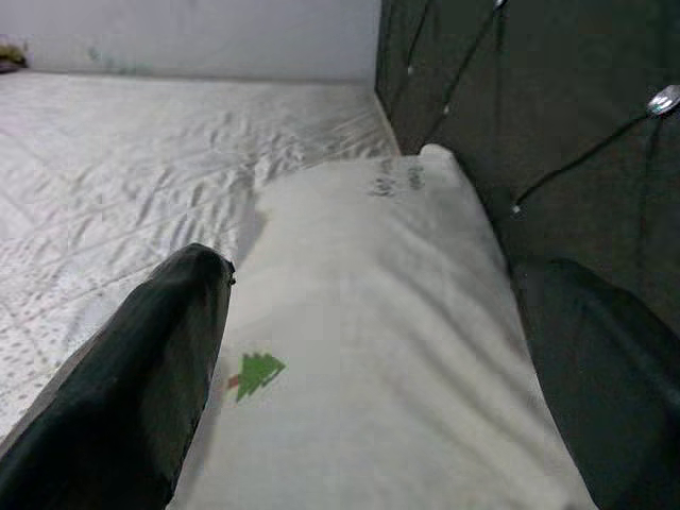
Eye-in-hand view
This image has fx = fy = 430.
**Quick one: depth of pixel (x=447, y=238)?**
The depth is 44.5 centimeters.

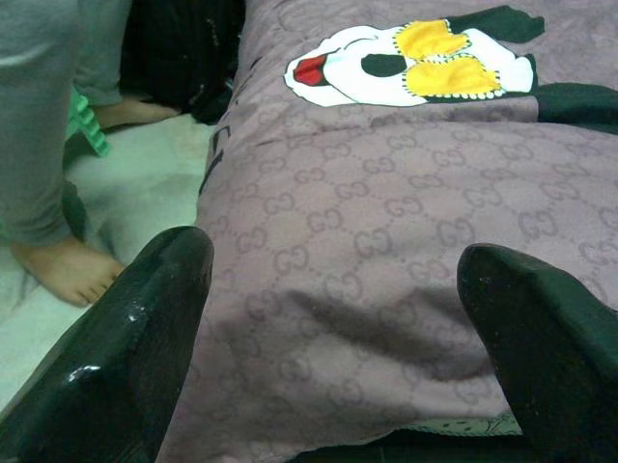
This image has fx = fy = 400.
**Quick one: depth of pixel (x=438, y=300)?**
The depth is 15.2 centimeters.

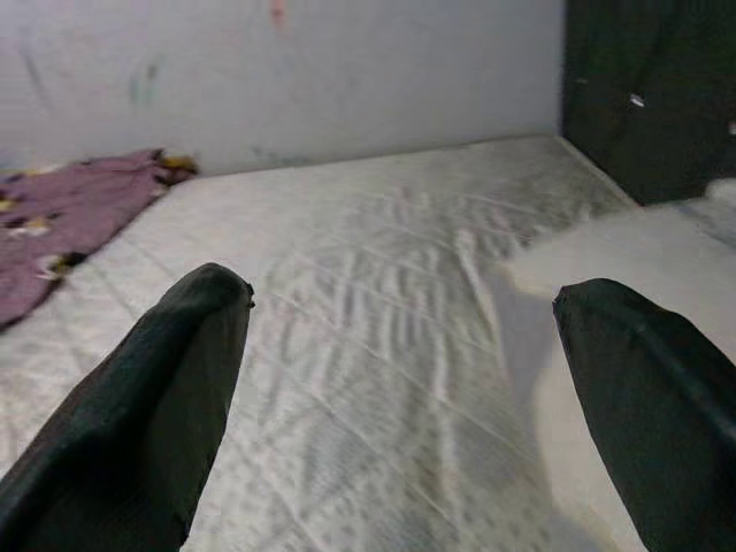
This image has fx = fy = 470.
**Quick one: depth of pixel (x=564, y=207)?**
The depth is 87.0 centimeters.

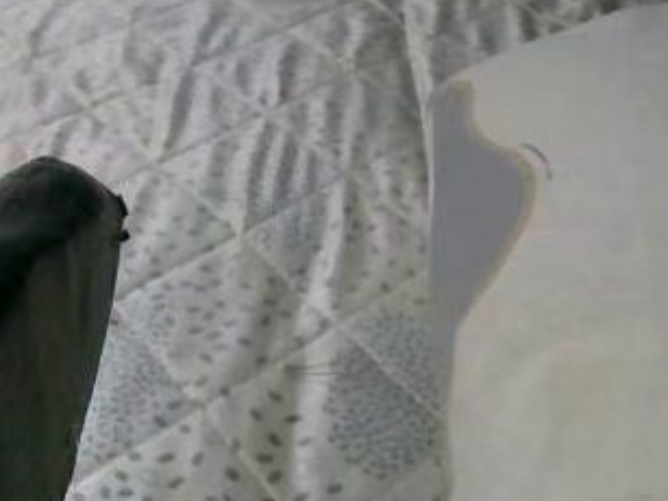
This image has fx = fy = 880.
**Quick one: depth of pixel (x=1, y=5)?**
The depth is 81.8 centimeters.

